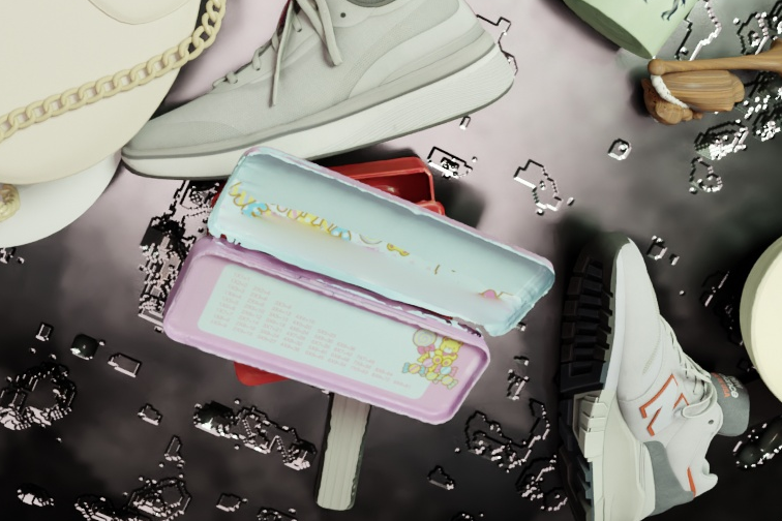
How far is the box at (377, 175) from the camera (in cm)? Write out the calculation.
Opposite edges: (428, 166), (235, 367)
Actual span ≈ 19.4 cm
Span in pixels = √((428 - 235)² + (367 - 166)²) = 279 px
Focal length ≈ 950 px
Depth = focal length · actual span / span in pixels = 950 · 19.4 / 279 = 66.1 cm
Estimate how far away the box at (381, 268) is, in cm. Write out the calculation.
Opposite edges: (213, 204), (517, 325)
Actual span ≈ 20.4 cm
Span in pixels = √((517 - 213)² + (325 - 204)²) = 327 px
Depth = focal length · actual span / span in pixels = 950 · 20.4 / 327 = 59.3 cm
